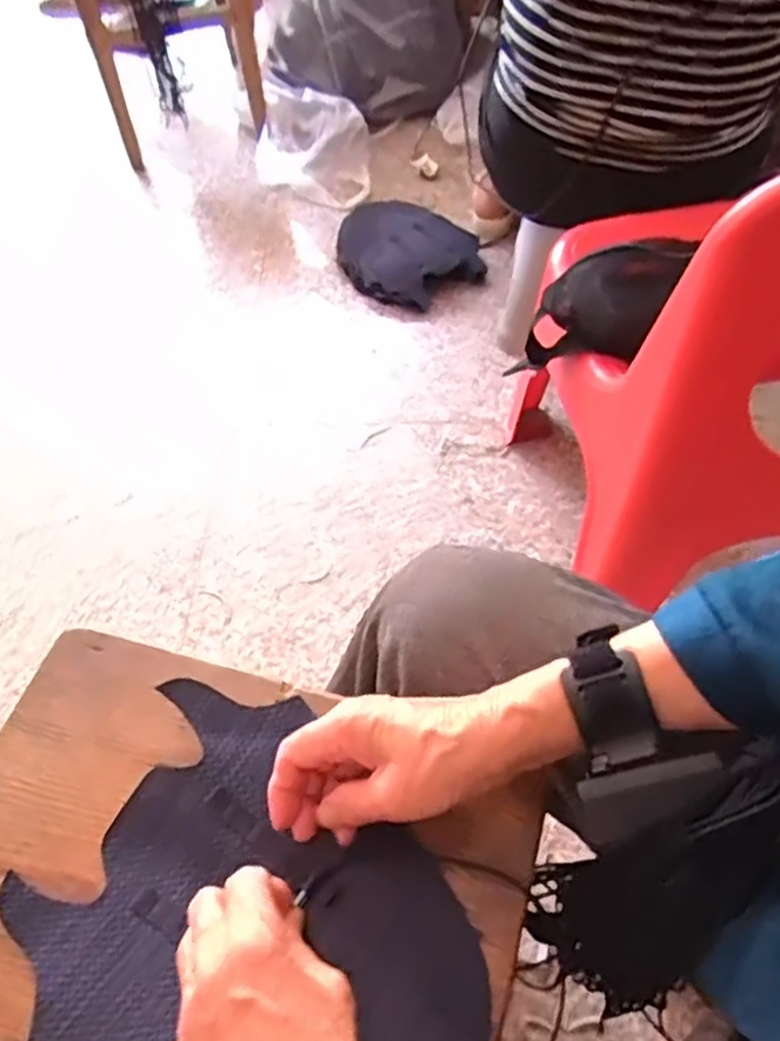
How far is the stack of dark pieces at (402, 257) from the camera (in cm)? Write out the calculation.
Edge pixels: (337, 264), (486, 264)
Real span: about 27.2 cm
Apparent span = 486 - 337 = 149 px
Focal length: about 750 px
Depth = focal length * real span / apparent span = 750 * 27.2 / 149 = 136.9 cm
